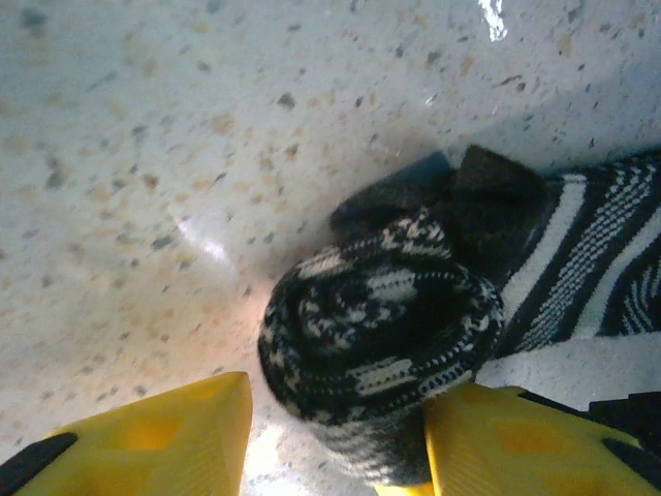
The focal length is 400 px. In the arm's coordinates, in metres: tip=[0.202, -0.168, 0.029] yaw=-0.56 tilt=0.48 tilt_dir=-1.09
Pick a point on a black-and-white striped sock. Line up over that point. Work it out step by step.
Black-and-white striped sock: pixel (376, 331)
Where the gripper would land: (335, 395)
Offset right in the image ≈ 0.007 m
Offset up in the image ≈ 0.022 m
Image right, in the arm's axes = (cos(yaw), sin(yaw)) = (cos(-0.56), sin(-0.56)) = (0.847, -0.531)
Image up, in the arm's axes = (-sin(yaw), cos(yaw)) = (0.531, 0.847)
Move = offset right * image right + offset up * image up = 0.007 * (0.847, -0.531) + 0.022 * (0.531, 0.847) = (0.018, 0.015) m
Goal = tip + move = (0.202, -0.168) + (0.018, 0.015) = (0.220, -0.153) m
Distance to move = sqrt(0.018^2 + 0.015^2) = 0.023 m
Lined up already (within 0.02 m)? 0.023 >= 0.02, so no
